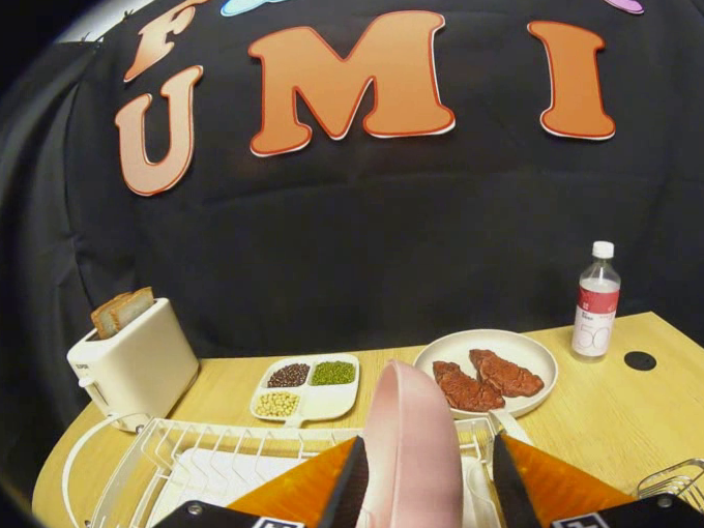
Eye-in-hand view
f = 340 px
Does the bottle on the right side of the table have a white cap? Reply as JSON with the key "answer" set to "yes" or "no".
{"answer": "yes"}
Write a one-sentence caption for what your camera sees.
A gripper holds a pink object above a white wire rack on a wooden table set with food, in front of a black backdrop with large orange letters.
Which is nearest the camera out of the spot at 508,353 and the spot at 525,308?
spot at 508,353
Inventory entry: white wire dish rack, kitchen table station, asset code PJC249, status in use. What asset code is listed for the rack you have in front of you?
PJC249
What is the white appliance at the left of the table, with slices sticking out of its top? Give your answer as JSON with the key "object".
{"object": "toaster"}
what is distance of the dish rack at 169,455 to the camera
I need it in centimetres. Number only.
31.6
